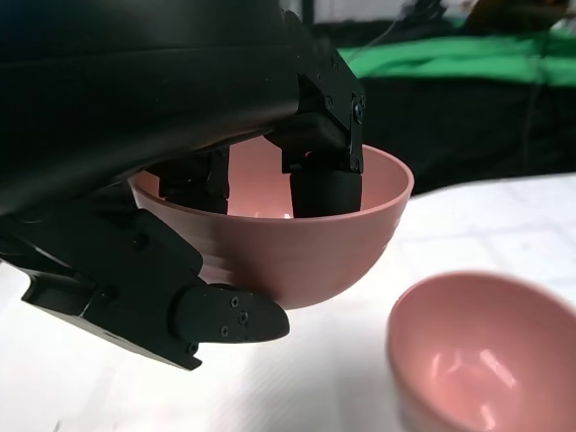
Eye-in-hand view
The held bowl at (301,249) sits 13 centimetres from the camera.
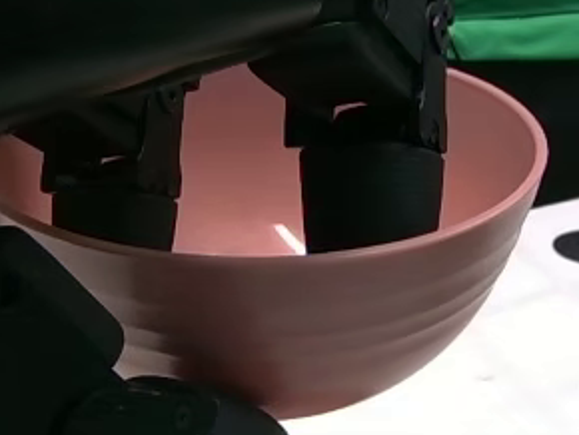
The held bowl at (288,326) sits 13 centimetres from the camera.
